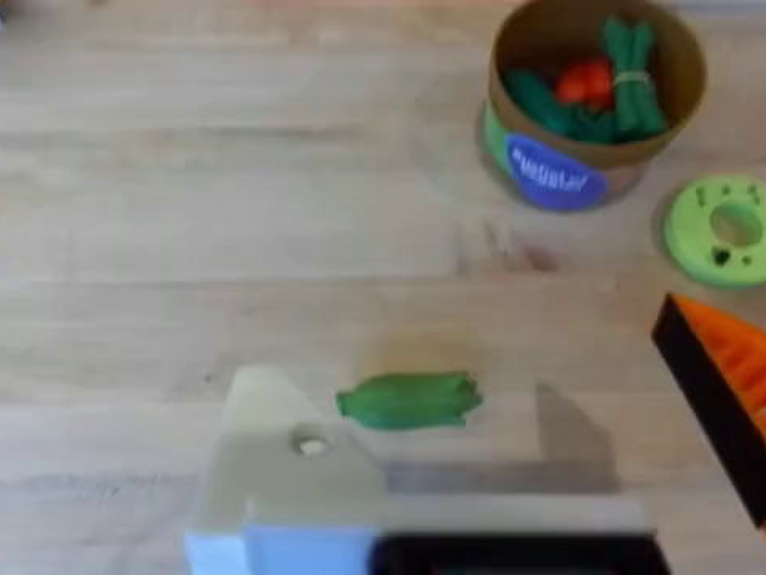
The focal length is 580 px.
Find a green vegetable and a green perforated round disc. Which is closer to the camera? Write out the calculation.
Green vegetable: at (409, 401), depth: about 36.5 cm
Green perforated round disc: at (733, 232), depth: about 43.1 cm
Depths: 36.5 < 43.1
Closer: green vegetable
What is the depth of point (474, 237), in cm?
43.7
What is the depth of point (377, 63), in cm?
49.9
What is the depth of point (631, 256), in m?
0.429
